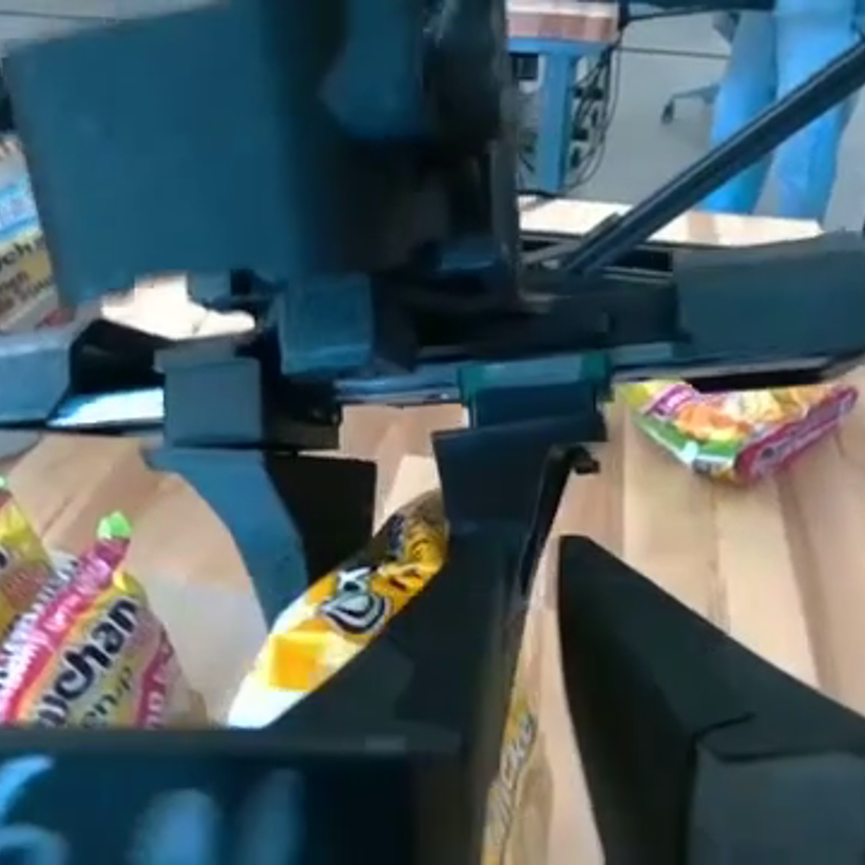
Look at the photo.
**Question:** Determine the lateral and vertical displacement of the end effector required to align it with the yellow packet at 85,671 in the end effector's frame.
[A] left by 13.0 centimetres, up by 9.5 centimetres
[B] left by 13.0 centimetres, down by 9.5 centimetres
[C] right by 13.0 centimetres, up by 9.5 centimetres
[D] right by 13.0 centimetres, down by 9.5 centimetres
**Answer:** B

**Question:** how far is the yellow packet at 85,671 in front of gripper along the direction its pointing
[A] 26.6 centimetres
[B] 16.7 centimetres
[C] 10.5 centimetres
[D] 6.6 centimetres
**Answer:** C

